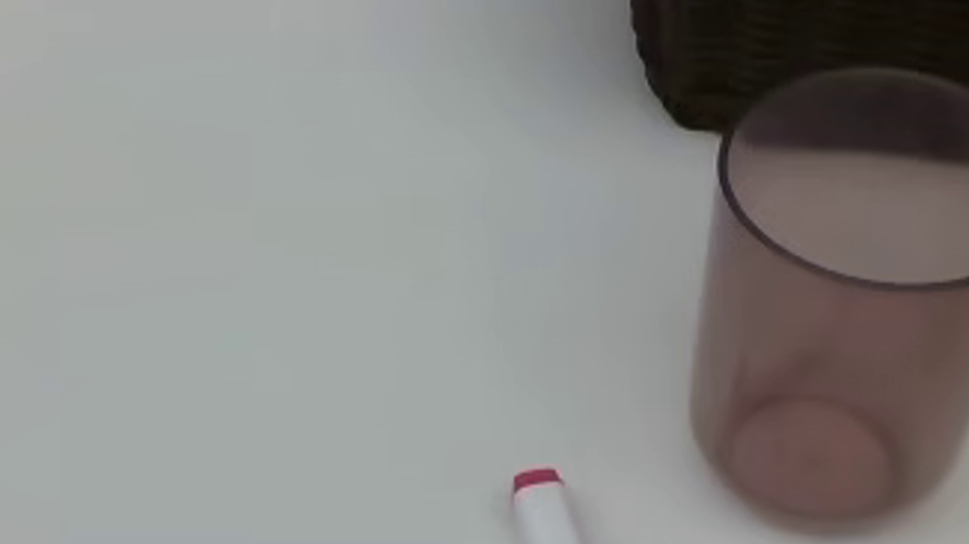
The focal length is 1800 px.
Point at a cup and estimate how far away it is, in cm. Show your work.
Position in the image: (890, 203)
Edge pixels: (754, 504), (932, 78)
Span in pixels = sqrt((932 - 754)**2 + (504 - 78)**2) = 462 px
True span ~ 10.9 cm
Distance from the camera = focal length * true span / span in pixels = 1800 * 10.9 / 462 = 42.5 cm
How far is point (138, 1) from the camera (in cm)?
60.5
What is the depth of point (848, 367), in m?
0.39
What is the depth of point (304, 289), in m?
0.51
